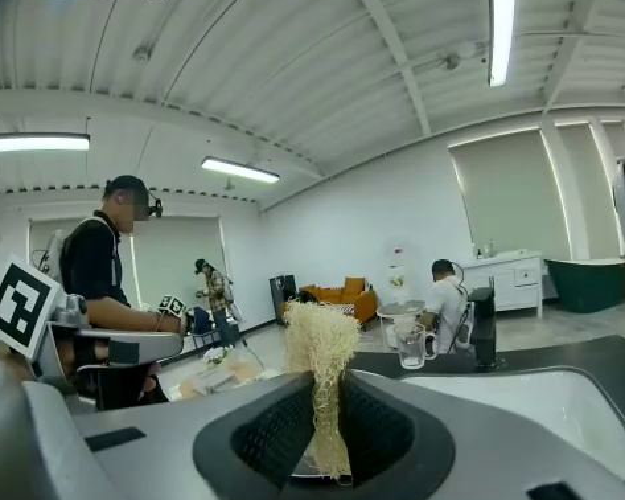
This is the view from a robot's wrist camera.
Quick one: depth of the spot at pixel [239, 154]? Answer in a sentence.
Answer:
The spot at pixel [239, 154] lies at roughly 105.5 in from the camera.
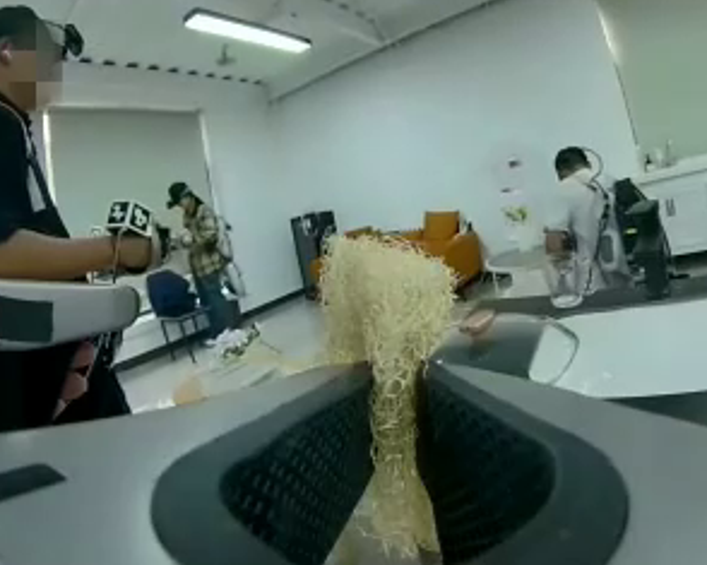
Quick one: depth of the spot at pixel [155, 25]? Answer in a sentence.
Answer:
The spot at pixel [155, 25] lies at roughly 94.0 in from the camera.
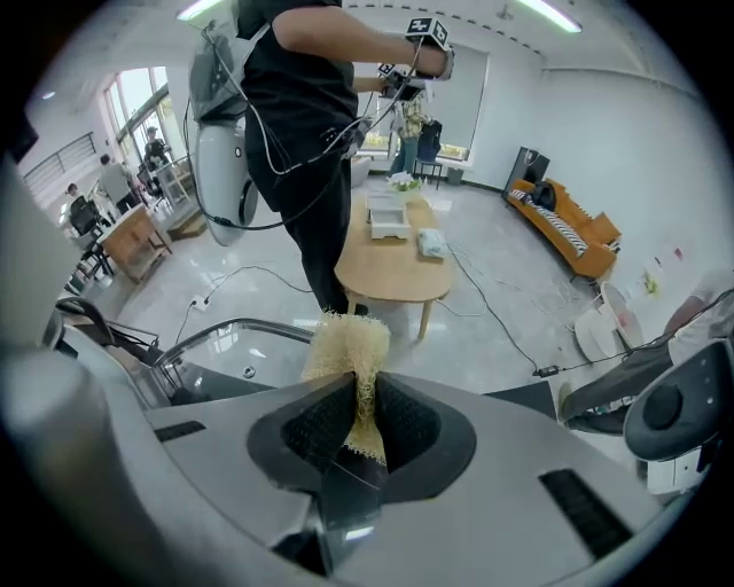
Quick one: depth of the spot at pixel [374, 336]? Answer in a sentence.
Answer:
The spot at pixel [374, 336] lies at roughly 4.3 in from the camera.
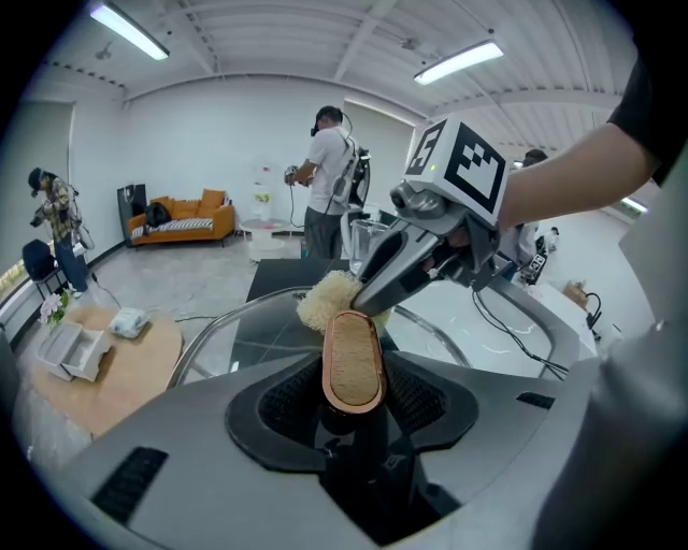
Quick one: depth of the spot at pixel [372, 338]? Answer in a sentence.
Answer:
The spot at pixel [372, 338] lies at roughly 3.8 in from the camera.
